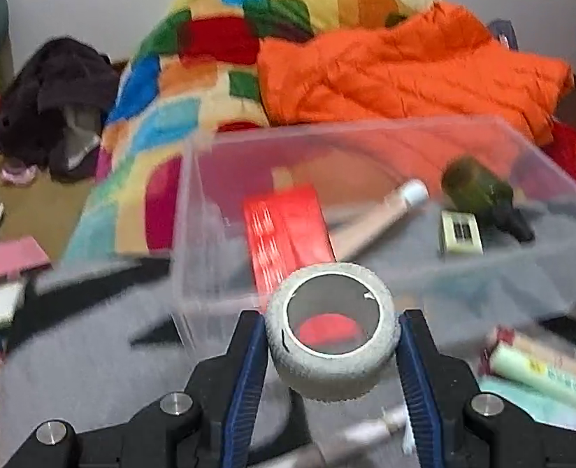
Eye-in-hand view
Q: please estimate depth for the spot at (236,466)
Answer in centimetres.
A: It's about 7.2 centimetres away.
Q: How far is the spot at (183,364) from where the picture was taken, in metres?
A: That's 0.237 metres.
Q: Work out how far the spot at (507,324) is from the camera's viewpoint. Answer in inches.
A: Approximately 9.5 inches.
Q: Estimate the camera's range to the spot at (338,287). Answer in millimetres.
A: Its depth is about 129 millimetres.
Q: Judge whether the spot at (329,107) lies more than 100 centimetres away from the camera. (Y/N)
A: N
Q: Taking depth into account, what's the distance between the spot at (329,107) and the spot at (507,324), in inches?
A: Around 16.6 inches, point to point.
